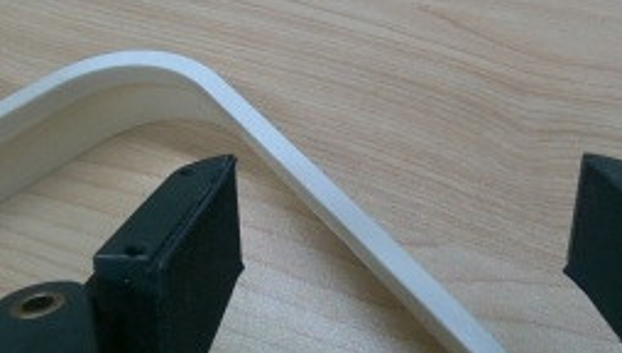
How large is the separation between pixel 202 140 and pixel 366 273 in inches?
2.89

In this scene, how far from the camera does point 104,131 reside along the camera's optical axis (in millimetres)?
185

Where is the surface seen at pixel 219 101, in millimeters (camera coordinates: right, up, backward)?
(-25, 21, -151)

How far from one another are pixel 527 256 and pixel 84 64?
0.457 feet

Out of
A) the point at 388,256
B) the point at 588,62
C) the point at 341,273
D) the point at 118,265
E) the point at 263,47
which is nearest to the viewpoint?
the point at 118,265

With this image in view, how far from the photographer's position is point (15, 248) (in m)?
0.17

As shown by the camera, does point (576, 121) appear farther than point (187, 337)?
Yes

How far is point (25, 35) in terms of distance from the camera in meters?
0.23

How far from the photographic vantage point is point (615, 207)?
0.08 metres

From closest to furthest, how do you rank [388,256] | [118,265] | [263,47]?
[118,265] → [388,256] → [263,47]

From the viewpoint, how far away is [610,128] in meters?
0.16

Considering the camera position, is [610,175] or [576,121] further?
[576,121]

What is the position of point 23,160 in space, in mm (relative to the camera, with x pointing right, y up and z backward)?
(-89, 5, -174)

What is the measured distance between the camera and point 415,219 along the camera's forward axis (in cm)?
15.5

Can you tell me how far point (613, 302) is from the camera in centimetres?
8.2

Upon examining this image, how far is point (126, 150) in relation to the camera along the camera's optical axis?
7.31 inches

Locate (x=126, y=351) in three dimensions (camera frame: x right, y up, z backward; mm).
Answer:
(-23, -22, -70)

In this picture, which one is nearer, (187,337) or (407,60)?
(187,337)

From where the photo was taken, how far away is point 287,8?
0.21 m

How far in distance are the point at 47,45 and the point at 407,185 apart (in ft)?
0.52

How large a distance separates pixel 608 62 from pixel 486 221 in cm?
7.8

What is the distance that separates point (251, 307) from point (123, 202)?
0.187 ft

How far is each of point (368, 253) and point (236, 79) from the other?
9.3cm
